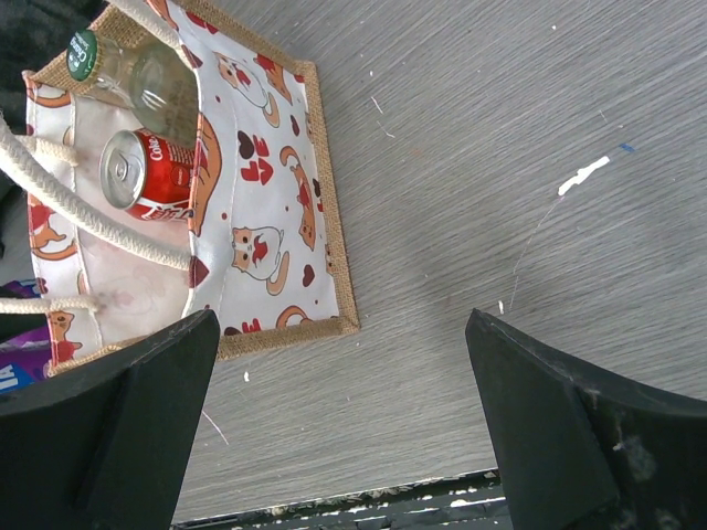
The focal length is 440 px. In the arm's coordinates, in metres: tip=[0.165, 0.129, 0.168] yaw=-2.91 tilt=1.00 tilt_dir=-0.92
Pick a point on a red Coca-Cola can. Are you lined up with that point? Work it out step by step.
Red Coca-Cola can: pixel (146, 170)
Going straight down, the gripper lands at: (475, 297)
Offset right in the picture ≈ -0.181 m
Offset up in the picture ≈ 0.084 m
Picture right, in the arm's axes = (cos(yaw), sin(yaw)) = (cos(-2.91), sin(-2.91)) = (-0.973, -0.230)
Picture up, in the arm's axes = (-sin(yaw), cos(yaw)) = (0.230, -0.973)
Move = offset right × picture right + offset up × picture up = -0.181 × (-0.973, -0.230) + 0.084 × (0.230, -0.973) = (0.195, -0.040) m
Target = tip + move = (0.165, 0.129) + (0.195, -0.040) = (0.360, 0.089) m
Length of the move = √(0.195² + (-0.040)²) = 0.199 m
Lined up (within 0.02 m)? 0.199 ≥ 0.02, so no
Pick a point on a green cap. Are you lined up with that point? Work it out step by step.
Green cap: pixel (82, 52)
Going straight down, the gripper lands at: (475, 297)
Offset right in the picture ≈ -0.151 m
Offset up in the picture ≈ 0.131 m
Picture right, in the arm's axes = (cos(yaw), sin(yaw)) = (cos(-2.91), sin(-2.91)) = (-0.973, -0.230)
Picture up, in the arm's axes = (-sin(yaw), cos(yaw)) = (0.230, -0.973)
Move = offset right × picture right + offset up × picture up = -0.151 × (-0.973, -0.230) + 0.131 × (0.230, -0.973) = (0.177, -0.093) m
Target = tip + move = (0.165, 0.129) + (0.177, -0.093) = (0.342, 0.036) m
Length of the move = √(0.177² + (-0.093)²) = 0.200 m
Lined up (within 0.02 m)? 0.200 ≥ 0.02, so no
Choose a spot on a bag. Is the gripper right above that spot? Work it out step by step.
Bag: pixel (118, 276)
Going straight down, the gripper lands at: (475, 297)
Offset right in the picture ≈ -0.231 m
Offset up in the picture ≈ 0.014 m
Picture right, in the arm's axes = (cos(yaw), sin(yaw)) = (cos(-2.91), sin(-2.91)) = (-0.973, -0.230)
Picture up, in the arm's axes = (-sin(yaw), cos(yaw)) = (0.230, -0.973)
Move = offset right × picture right + offset up × picture up = -0.231 × (-0.973, -0.230) + 0.014 × (0.230, -0.973) = (0.228, 0.040) m
Target = tip + move = (0.165, 0.129) + (0.228, 0.040) = (0.393, 0.169) m
Length of the move = √(0.228² + 0.040²) = 0.231 m
Lined up (within 0.02 m)? 0.231 ≥ 0.02, so no
